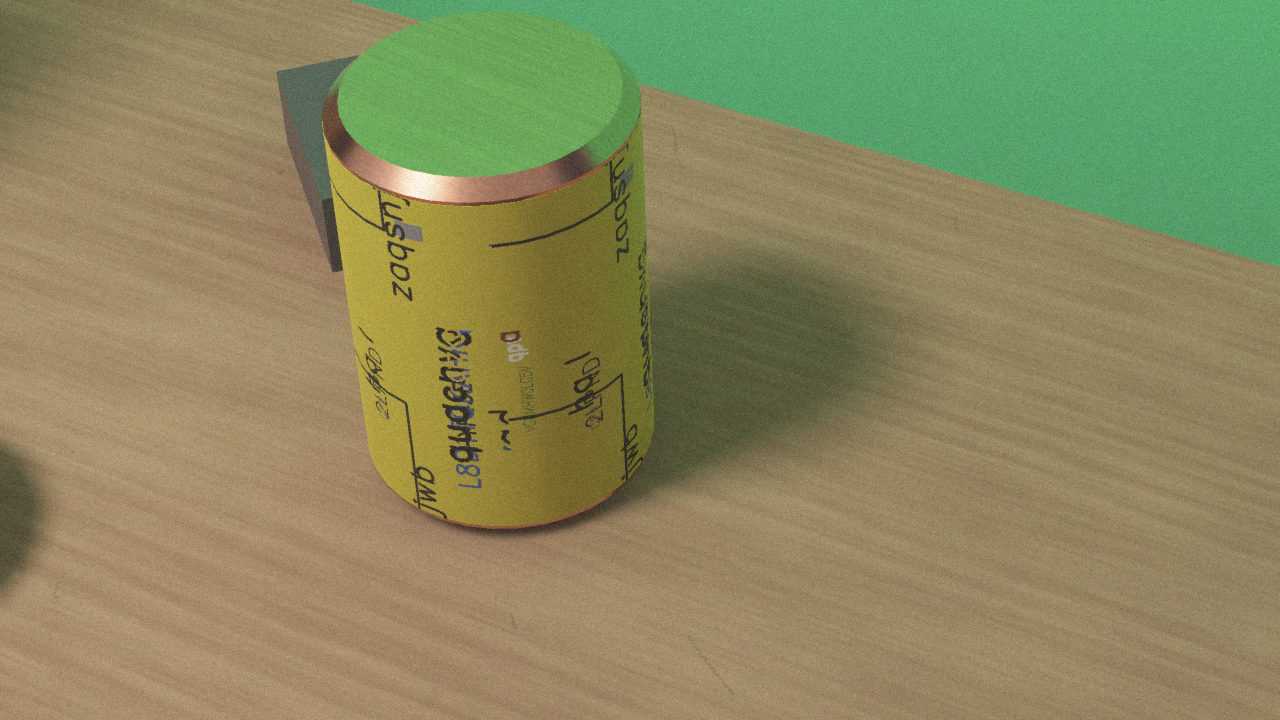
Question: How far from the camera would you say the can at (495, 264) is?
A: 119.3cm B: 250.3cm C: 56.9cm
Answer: C: 56.9cm

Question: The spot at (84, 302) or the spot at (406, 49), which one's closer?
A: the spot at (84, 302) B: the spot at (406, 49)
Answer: B: the spot at (406, 49)

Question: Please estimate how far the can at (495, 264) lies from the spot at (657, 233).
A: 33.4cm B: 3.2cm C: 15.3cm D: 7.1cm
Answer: C: 15.3cm

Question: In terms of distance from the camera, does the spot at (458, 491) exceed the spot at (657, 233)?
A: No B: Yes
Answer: A: No

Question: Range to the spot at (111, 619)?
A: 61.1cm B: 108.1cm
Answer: A: 61.1cm

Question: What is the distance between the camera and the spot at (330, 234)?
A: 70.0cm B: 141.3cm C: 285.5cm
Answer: A: 70.0cm

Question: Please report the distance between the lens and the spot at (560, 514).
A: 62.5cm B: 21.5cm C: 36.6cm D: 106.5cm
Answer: A: 62.5cm

